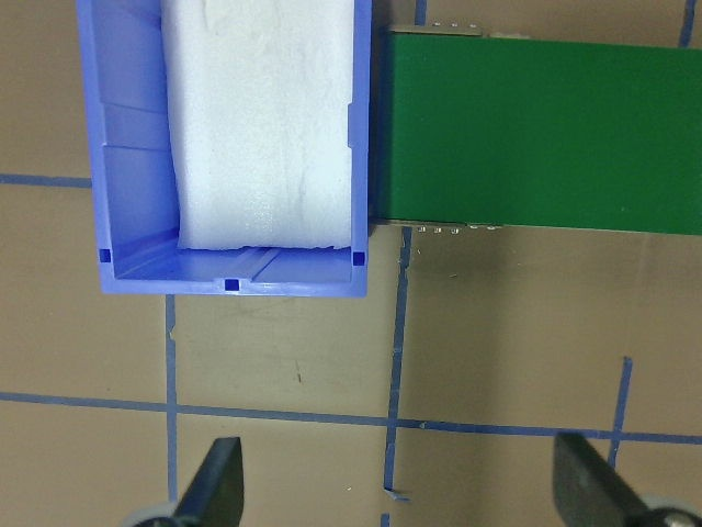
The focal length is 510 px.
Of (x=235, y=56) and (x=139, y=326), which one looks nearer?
(x=235, y=56)

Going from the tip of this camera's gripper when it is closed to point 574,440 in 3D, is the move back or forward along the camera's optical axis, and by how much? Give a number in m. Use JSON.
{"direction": "back", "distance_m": 0.023}

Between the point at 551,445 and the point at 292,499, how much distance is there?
291 millimetres

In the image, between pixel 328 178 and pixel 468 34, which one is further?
pixel 328 178

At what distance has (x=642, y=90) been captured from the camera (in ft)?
1.348

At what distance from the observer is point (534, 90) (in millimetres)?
413

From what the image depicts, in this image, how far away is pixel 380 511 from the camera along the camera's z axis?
1.874ft

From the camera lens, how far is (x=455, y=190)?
0.429 m

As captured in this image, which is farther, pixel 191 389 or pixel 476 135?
pixel 191 389

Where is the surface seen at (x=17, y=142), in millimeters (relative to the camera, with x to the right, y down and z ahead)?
(-335, -122, 503)

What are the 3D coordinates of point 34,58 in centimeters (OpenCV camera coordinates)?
(-30.7, -19.9, 48.7)

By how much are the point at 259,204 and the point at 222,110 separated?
0.090 meters

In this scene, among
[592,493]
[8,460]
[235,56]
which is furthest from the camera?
[8,460]

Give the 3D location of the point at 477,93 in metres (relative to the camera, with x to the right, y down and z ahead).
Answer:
(0.101, -0.140, 0.414)

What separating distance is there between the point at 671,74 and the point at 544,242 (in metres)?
0.177

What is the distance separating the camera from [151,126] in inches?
17.15

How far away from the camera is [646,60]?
0.406m

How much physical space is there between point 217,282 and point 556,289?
33.6 centimetres

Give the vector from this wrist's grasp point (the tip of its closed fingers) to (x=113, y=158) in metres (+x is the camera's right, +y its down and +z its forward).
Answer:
(-0.191, -0.137, 0.217)

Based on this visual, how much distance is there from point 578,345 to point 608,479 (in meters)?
0.445

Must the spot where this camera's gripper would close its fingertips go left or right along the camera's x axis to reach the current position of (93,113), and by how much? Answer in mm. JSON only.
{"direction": "left", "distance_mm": 197}

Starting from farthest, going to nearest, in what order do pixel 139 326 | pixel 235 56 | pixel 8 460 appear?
pixel 8 460 → pixel 139 326 → pixel 235 56

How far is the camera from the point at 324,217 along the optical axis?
47.5 centimetres

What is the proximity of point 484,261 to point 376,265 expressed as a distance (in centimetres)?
10.8

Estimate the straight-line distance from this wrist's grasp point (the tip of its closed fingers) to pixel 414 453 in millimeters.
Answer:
426

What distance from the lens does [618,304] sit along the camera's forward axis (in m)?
0.517

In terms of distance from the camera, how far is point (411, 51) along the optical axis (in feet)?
1.339
